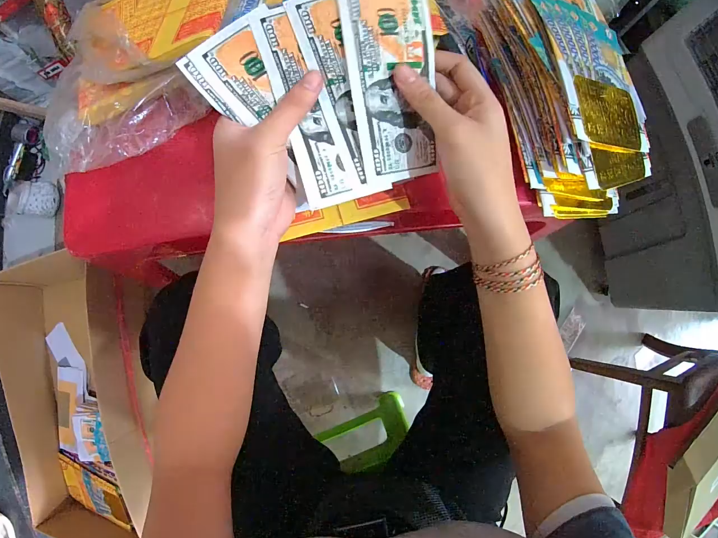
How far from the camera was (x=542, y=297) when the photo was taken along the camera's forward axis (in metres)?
0.24

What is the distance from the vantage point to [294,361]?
29.81 inches

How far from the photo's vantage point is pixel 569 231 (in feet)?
2.76

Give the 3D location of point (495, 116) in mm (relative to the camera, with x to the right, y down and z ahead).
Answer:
(98, -106, 211)

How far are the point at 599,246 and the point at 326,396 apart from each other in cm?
85.8

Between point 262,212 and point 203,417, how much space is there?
0.16 m

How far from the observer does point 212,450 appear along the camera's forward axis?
0.23m

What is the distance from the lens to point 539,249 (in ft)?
2.77

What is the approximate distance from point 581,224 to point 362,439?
2.699ft

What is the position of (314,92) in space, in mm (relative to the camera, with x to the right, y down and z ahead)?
(-26, -119, 211)

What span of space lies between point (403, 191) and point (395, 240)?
0.49 m

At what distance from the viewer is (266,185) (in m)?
0.20

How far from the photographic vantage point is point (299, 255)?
0.78m

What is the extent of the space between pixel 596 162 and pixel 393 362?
0.62 metres

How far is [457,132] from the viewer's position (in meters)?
0.20

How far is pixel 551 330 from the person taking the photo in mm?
249

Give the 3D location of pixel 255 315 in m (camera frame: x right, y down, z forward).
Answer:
(-0.075, 0.033, 0.243)
